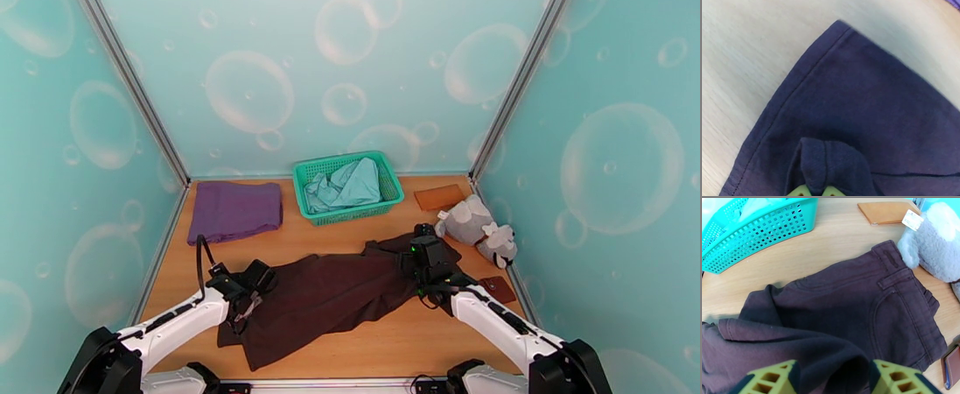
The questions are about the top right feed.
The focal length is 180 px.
(1) how about the trousers at (878, 107), is it farther than 300 mm from the camera
Write 1 for yes and 0 for no.
Solution: 0
(2) What's the distance from my viewpoint to the spot at pixel (872, 16), in millimeters?
Solution: 148
(3) depth of the spot at pixel (874, 40)
Answer in millimeters.
Solution: 144
(4) Range to the spot at pixel (723, 161), in millimeters?
Solution: 124
(5) How far do you reckon the trousers at (878, 107) is from the spot at pixel (872, 16), in millimeters?
Solution: 85
(6) What's the range from the camera to the spot at pixel (792, 69), in millimeters?
Solution: 135
(7) Tell me how far into the scene the spot at pixel (877, 77) sits, measured from the camera. Answer in millimeters.
Solution: 138
